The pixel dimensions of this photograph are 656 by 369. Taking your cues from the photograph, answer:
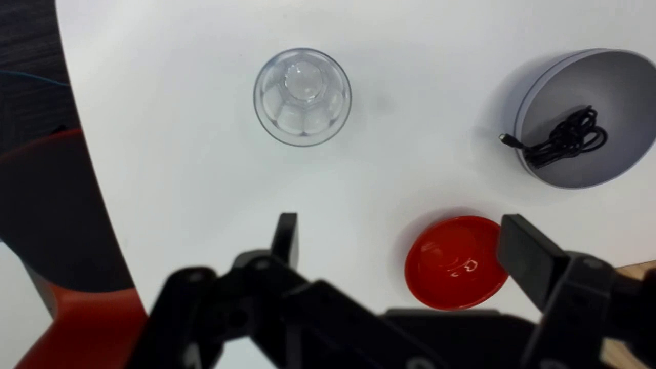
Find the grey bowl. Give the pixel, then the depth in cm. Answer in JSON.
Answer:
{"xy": [622, 97], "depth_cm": 48.0}

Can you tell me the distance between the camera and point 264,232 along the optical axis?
23.04 inches

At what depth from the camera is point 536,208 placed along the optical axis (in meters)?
0.58

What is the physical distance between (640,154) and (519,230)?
1.479 feet

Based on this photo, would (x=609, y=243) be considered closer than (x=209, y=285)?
No

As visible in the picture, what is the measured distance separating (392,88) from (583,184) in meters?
0.28

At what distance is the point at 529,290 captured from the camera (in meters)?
0.14

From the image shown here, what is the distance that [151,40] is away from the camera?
1.549 ft

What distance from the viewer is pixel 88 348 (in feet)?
3.17

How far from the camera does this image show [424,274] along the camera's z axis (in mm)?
599

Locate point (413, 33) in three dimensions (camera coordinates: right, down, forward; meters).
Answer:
(0.106, -0.194, 0.478)

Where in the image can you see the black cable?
[569, 136]

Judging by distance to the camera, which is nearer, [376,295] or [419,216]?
[419,216]

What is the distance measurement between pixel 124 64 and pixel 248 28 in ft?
0.55

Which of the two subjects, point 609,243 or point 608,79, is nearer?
point 608,79

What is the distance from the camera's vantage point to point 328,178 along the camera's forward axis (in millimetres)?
552

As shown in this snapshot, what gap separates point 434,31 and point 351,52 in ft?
0.35

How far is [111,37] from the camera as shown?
1.539 feet

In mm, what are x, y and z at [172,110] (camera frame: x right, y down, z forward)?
(-212, -102, 507)
